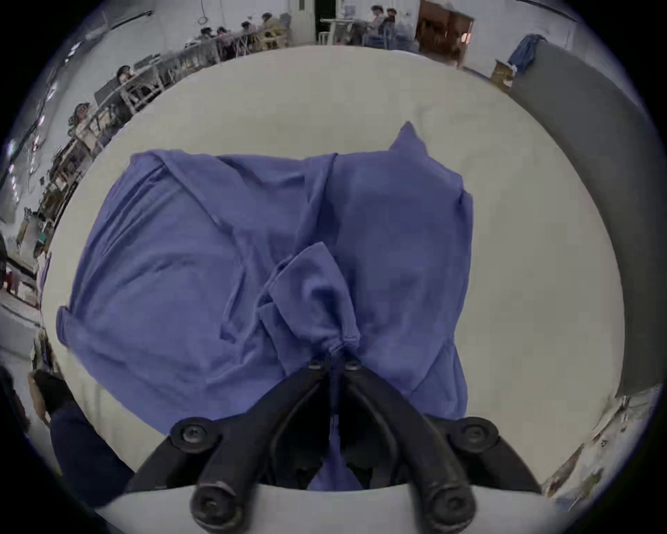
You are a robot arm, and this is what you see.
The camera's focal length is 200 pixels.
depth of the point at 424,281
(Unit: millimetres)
Maybe 163 mm.
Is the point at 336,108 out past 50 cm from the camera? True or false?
false
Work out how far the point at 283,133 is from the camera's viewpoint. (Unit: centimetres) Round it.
About 19 cm.
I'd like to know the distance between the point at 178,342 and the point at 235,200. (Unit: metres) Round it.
They're about 0.18 m apart.
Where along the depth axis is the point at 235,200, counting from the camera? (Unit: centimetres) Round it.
Roughly 19 cm from the viewpoint.
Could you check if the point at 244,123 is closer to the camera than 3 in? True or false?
false
